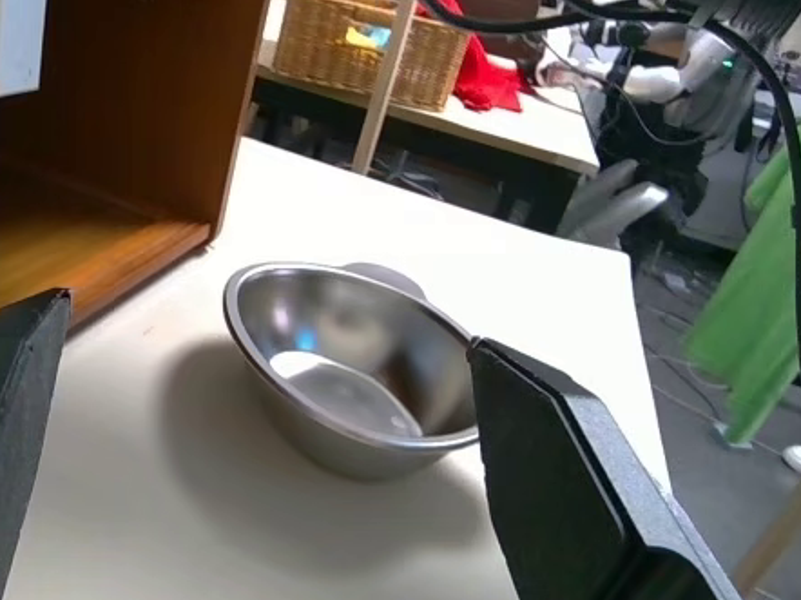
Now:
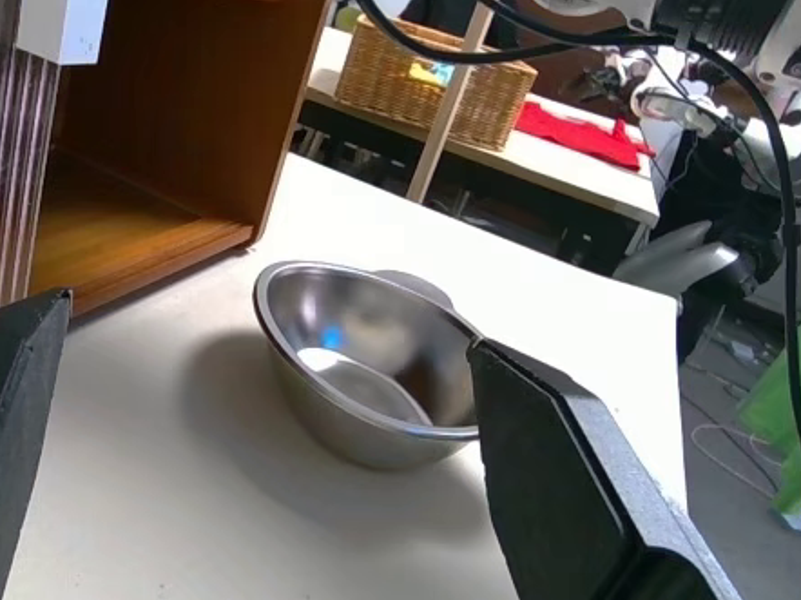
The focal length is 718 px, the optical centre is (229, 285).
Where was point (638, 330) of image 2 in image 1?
[599, 294]
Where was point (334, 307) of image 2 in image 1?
[306, 308]
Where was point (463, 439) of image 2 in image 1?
[460, 446]
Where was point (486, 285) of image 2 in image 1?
[447, 259]
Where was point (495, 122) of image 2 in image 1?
[434, 83]
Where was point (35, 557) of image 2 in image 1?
out of view
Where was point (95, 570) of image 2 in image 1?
out of view
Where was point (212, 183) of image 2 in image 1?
[164, 183]
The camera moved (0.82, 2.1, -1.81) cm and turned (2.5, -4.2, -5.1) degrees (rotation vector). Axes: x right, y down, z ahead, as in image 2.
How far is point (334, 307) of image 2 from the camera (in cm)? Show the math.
Same point in image 1: (306, 308)
Lens distortion: small
Corrected for the turn = (306, 308) rotated by (-2.5, 4.2, 5.1) degrees = (356, 349)
Disparity in y = 349 - 307 = 42 px
Pixels from centre = 349 - 285 = 64 px
Depth = (focal length * move down - pixels from centre * move ahead) / disparity = (718 * 2.1 - 64 * (-1.81)) / 42 = (1507.8 - (-115.84)) / 42 = 1623.64 / 42 = 38.7 cm
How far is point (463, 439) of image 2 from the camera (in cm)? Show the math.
Same point in image 1: (460, 446)
Lens distortion: small
Corrected for the turn = (460, 446) rotated by (-2.5, 4.2, 5.1) degrees = (505, 507)
Disparity in y = 507 - 439 = 68 px
Pixels from centre = 507 - 285 = 222 px
Depth = (focal length * move down - pixels from centre * move ahead) / disparity = (718 * 2.1 - 222 * (-1.81)) / 68 = (1507.8 - (-401.82)) / 68 = 1909.62 / 68 = 28.1 cm
